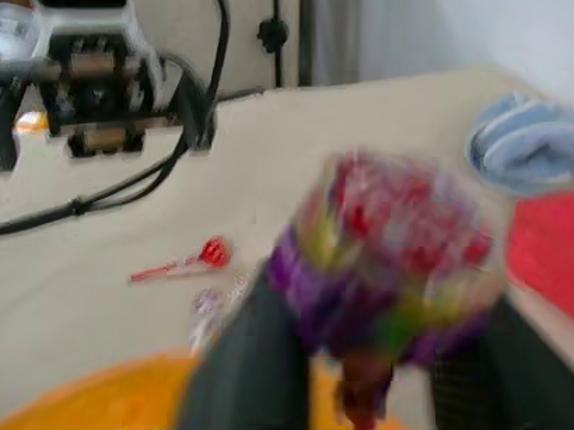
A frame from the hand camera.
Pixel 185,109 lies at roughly 27.7 cm from the camera.
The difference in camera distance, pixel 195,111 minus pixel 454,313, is 21.3 cm.
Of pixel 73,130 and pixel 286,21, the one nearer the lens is pixel 73,130.
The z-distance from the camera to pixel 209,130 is 28.4 cm.
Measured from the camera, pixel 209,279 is 46.9 cm away.
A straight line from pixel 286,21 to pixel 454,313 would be 112.3 cm long.
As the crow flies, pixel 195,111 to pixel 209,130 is 1.3 cm.
